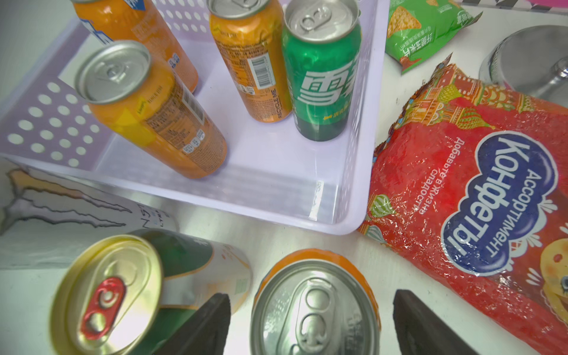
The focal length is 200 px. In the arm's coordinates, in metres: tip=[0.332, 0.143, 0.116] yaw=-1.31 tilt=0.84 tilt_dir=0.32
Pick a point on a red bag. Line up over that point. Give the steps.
Red bag: at (429, 184)
Where the gripper would land: (301, 299)
Offset right in the picture ≈ 0.111 m
Offset up in the picture ≈ 0.081 m
Picture right, in the arm's axes = (cos(yaw), sin(yaw)) = (cos(-1.31), sin(-1.31)) = (0.258, -0.966)
Picture up, in the arm's axes = (-sin(yaw), cos(yaw)) = (0.966, 0.258)
Move = offset right × picture right + offset up × picture up = 0.111 × (0.258, -0.966) + 0.081 × (0.966, 0.258) = (0.107, -0.086) m
New position = tip + move = (0.332, 0.143) + (0.107, -0.086) = (0.439, 0.057) m
Length of the move = √(0.107² + (-0.086)²) = 0.137 m
Lined up before the move (within 0.02 m)? 0.137 ≥ 0.02, so no
